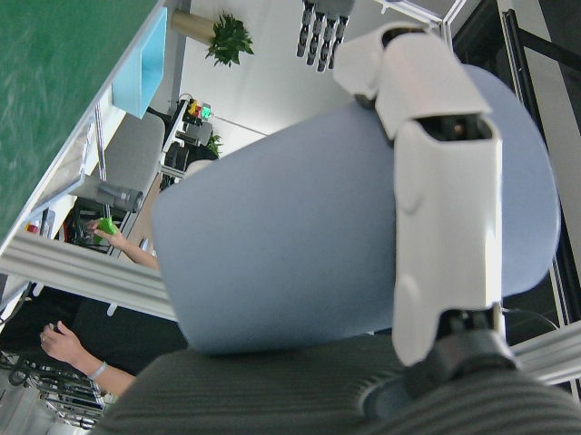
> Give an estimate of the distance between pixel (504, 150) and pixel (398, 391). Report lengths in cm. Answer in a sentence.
Pixel (504, 150) and pixel (398, 391) are 6.4 centimetres apart.
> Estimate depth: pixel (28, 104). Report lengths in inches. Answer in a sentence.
The camera sees pixel (28, 104) at a depth of 13.9 inches.
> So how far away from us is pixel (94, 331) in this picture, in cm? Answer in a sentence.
Pixel (94, 331) has a depth from the camera of 141.1 centimetres.
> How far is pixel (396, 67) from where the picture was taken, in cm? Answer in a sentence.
Along the camera's viewing axis, pixel (396, 67) is 9.4 centimetres out.
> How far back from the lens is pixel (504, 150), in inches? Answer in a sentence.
Pixel (504, 150) lies at roughly 4.1 inches from the camera.
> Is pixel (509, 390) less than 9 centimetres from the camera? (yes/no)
yes
